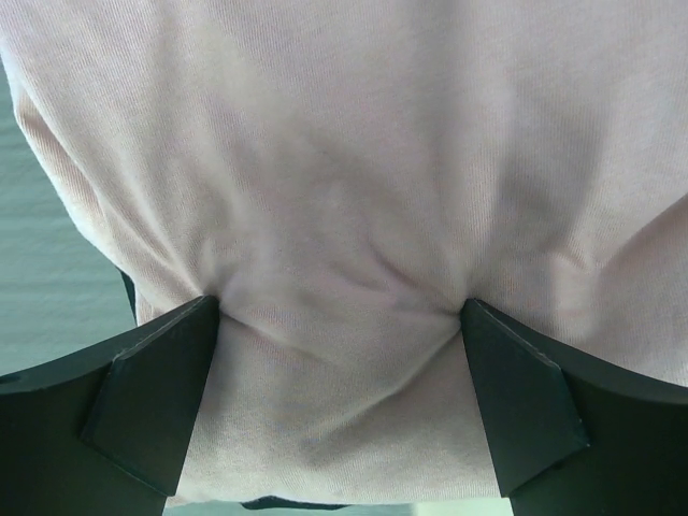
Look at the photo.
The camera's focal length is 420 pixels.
Relative to the jaws, the side-to-side position of the white cloth at pixel <345, 169> is 0.3 cm to the right.
To be level with the white cloth at pixel <345, 169>, the gripper must still advance 2.7 cm.
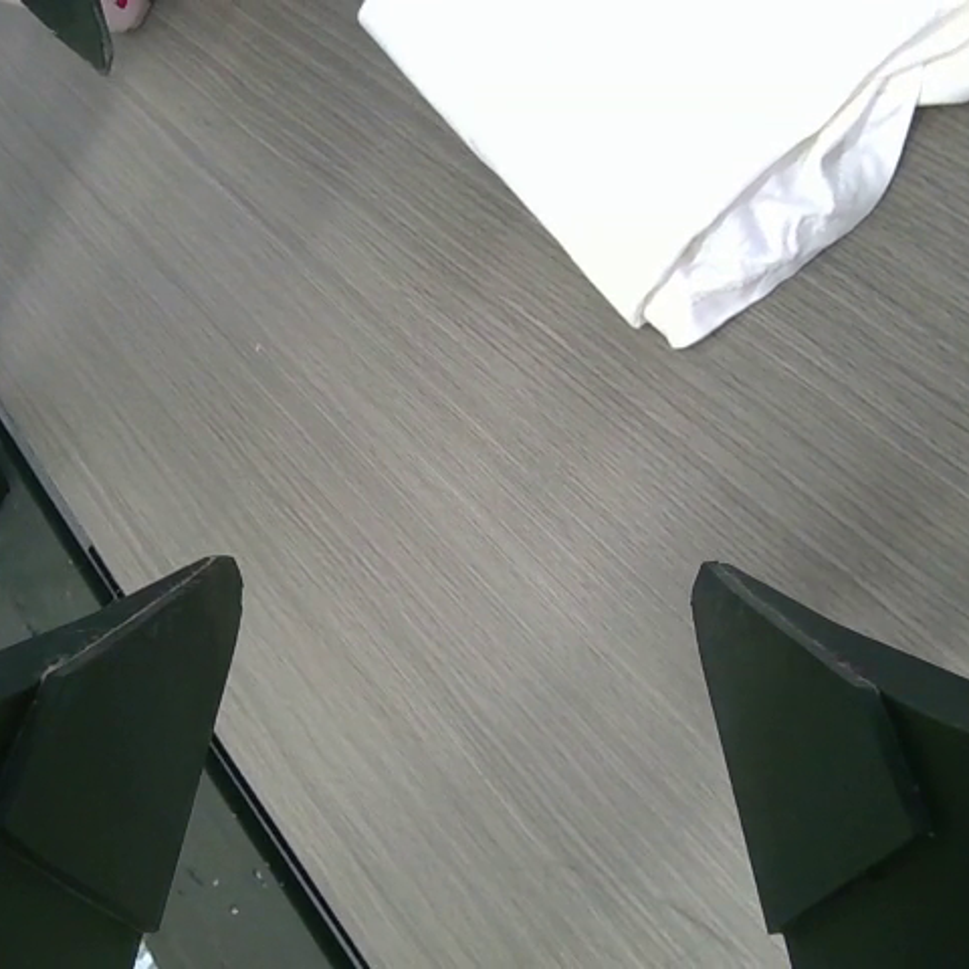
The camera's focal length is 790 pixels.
Relative to the jaws, the side-to-side position of the white cloth at pixel <697, 142> is 8.2 cm to the right.
To be level with the white cloth at pixel <697, 142>, the gripper must still advance 19.8 cm.
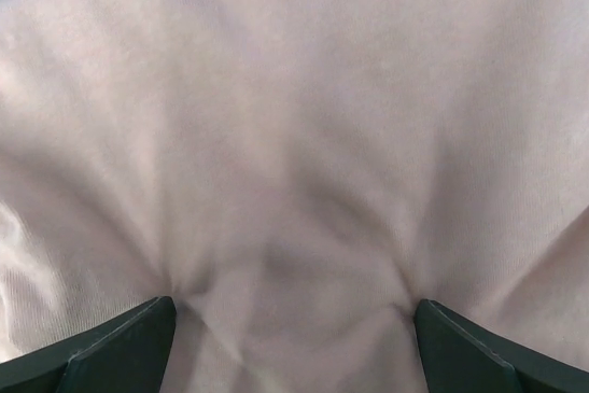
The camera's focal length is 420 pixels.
Relative to the jaws, the side-to-side position of the white t-shirt at pixel <304, 167> is 0.4 cm to the right.
To be level with the white t-shirt at pixel <304, 167>, the gripper must still advance 3.5 cm.
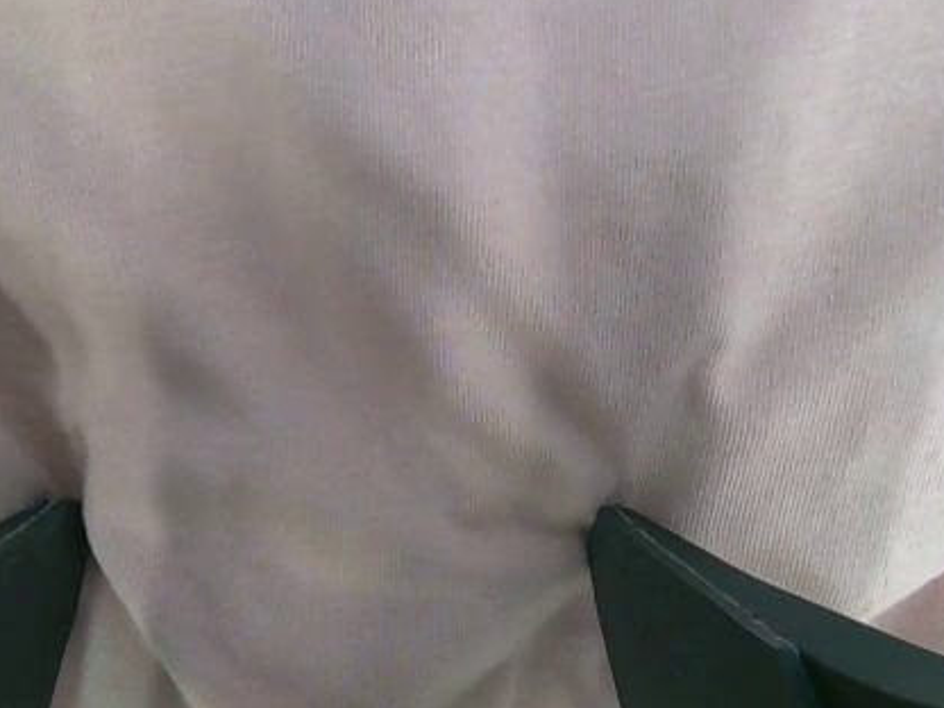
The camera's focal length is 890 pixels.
Relative to the jaws, the side-to-side position of the white t-shirt at pixel <355, 230> is 0.4 cm to the right.
To be level with the white t-shirt at pixel <355, 230>, the gripper must still advance 2.0 cm.
